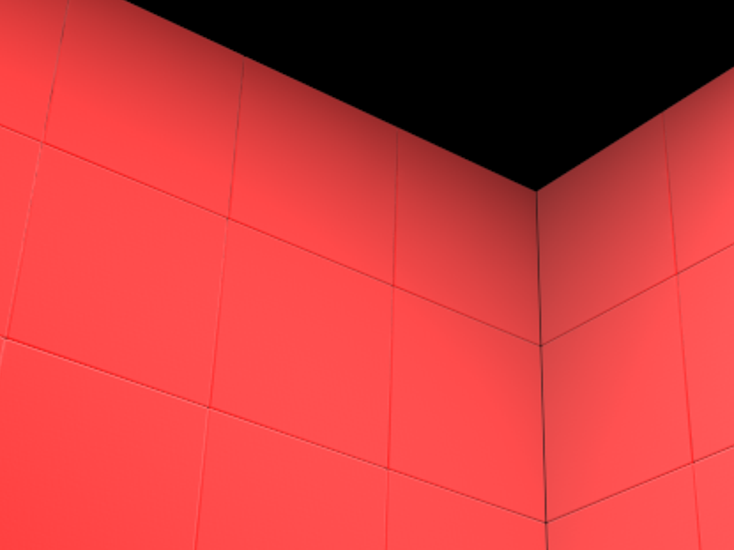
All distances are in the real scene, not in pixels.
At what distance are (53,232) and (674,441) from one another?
4.98ft

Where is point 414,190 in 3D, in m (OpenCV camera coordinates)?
(0.13, -0.23, 4.21)

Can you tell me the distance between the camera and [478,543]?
152 inches

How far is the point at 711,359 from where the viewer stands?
3.72m

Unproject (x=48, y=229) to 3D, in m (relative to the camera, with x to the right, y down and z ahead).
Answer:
(-0.70, -0.10, 3.44)

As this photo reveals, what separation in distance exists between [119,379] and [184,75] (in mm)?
864

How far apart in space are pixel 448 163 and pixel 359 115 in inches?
12.0

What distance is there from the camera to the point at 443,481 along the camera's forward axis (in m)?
3.86

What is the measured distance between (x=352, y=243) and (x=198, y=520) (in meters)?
0.92

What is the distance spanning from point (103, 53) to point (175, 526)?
3.78 ft

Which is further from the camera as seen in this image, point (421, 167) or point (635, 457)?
point (421, 167)

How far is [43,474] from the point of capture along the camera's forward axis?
3203 millimetres

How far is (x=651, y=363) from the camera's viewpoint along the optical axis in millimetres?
3888

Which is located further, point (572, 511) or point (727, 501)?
point (572, 511)

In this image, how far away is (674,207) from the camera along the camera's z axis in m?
4.00

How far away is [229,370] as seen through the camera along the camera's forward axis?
11.8 ft

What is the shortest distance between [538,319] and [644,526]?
2.51 ft

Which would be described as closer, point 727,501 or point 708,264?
point 727,501

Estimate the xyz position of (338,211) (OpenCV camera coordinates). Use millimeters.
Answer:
(-73, -164, 4008)

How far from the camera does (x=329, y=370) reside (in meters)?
3.78

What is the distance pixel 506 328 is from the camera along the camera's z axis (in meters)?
4.22

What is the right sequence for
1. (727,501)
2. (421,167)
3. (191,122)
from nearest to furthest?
(727,501), (191,122), (421,167)

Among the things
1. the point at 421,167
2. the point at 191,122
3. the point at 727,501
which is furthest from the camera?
the point at 421,167
